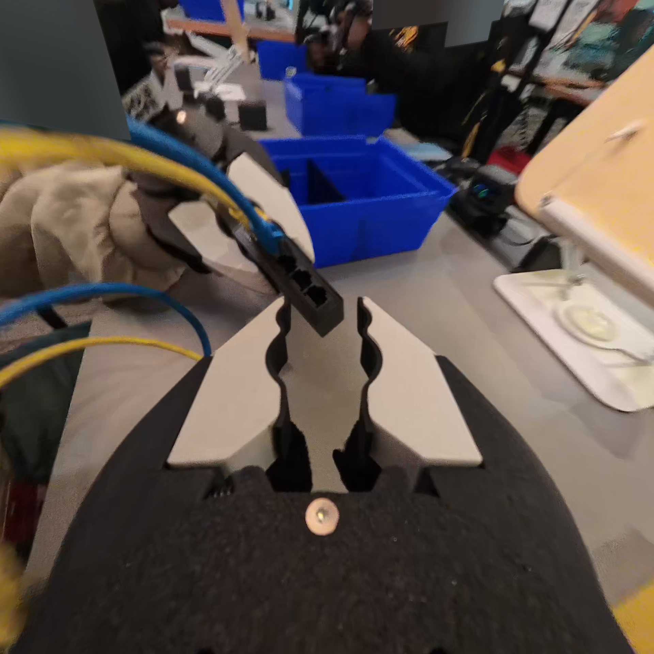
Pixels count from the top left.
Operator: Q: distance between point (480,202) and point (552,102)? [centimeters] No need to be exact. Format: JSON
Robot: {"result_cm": 392}
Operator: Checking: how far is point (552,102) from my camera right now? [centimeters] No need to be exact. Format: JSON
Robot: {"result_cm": 296}
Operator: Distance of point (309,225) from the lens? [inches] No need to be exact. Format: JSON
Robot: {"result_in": 13}
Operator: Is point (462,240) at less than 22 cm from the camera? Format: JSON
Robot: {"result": false}
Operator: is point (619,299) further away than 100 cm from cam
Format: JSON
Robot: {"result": false}
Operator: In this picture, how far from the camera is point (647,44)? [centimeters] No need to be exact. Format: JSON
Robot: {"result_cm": 393}
